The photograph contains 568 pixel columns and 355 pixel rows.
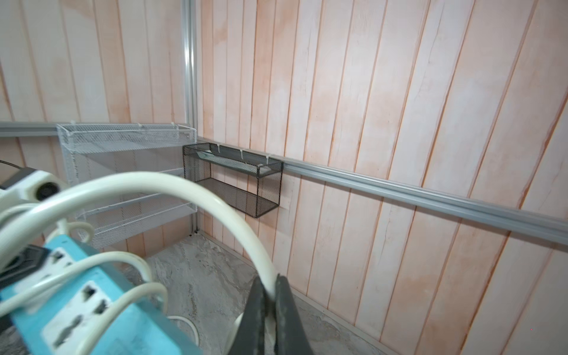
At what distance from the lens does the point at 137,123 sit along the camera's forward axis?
675 mm

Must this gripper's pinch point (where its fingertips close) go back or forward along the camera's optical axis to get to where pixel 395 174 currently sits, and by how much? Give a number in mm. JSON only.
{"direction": "forward", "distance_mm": 370}

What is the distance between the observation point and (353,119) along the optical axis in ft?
1.630

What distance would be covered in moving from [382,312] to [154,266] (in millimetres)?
715

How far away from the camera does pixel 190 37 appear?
0.741m

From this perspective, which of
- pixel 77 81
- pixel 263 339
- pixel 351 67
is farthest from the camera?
pixel 77 81

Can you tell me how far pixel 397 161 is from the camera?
0.459 metres

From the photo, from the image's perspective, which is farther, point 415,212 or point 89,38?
point 89,38

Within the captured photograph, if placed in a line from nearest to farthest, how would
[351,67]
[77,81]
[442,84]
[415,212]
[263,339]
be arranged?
1. [263,339]
2. [442,84]
3. [415,212]
4. [351,67]
5. [77,81]

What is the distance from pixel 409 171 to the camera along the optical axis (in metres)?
0.447

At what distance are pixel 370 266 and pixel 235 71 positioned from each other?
70.4cm

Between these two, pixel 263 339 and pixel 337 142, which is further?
pixel 337 142

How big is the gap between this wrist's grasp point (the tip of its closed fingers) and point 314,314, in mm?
577

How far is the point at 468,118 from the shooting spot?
14.87 inches

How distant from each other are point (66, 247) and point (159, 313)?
10.0cm

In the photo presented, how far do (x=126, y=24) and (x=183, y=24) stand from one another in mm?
192

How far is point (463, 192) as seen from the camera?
0.396 m

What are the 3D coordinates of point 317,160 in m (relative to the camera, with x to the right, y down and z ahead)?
(0.129, -0.039, 0.564)

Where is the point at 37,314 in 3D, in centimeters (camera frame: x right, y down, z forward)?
(-15.7, 8.7, 13.3)

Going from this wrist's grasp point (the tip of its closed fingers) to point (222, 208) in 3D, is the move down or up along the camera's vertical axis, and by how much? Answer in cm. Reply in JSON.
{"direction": "up", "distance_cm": 3.9}

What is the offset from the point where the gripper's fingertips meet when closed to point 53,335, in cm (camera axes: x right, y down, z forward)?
(-13.7, 4.3, 2.8)

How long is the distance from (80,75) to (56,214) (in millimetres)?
717

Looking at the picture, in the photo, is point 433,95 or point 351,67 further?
point 351,67

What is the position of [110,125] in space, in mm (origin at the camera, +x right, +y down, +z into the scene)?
(-477, -136, 585)

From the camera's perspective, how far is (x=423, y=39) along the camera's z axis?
0.404 meters

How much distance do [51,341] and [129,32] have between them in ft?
2.526

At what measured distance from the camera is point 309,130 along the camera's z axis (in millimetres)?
565
